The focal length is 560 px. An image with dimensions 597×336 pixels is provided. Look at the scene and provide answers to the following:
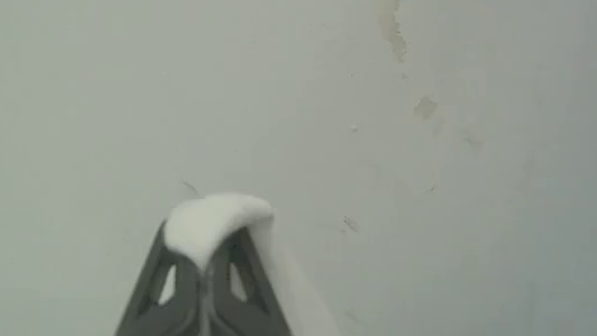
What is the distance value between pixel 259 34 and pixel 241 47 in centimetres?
1.6

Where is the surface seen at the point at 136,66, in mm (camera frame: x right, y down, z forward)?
(-114, -71, 385)

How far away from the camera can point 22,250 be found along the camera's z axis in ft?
1.225

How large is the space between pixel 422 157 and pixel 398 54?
0.081 metres

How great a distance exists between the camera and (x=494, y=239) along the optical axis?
472 mm

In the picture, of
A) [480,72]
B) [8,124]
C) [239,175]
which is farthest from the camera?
[480,72]

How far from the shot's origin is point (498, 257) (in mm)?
474

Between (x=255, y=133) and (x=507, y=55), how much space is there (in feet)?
0.683

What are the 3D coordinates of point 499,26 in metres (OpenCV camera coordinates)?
(0.153, -0.110, 0.458)

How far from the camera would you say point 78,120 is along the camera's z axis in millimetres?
376

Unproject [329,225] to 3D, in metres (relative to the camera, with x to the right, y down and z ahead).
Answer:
(0.022, 0.043, 0.434)

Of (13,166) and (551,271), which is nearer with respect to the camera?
(13,166)

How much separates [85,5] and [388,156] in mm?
247

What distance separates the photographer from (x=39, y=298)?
0.379m

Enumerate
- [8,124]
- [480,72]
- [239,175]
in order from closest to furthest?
[8,124], [239,175], [480,72]

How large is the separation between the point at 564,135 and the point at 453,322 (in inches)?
6.84

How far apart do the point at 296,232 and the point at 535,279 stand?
0.663 feet

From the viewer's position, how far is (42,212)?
37.5 cm

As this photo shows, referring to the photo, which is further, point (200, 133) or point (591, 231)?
point (591, 231)

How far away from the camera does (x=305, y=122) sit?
42.5 centimetres

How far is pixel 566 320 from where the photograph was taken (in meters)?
0.497

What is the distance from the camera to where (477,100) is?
18.04 inches

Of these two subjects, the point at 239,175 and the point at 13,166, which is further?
the point at 239,175
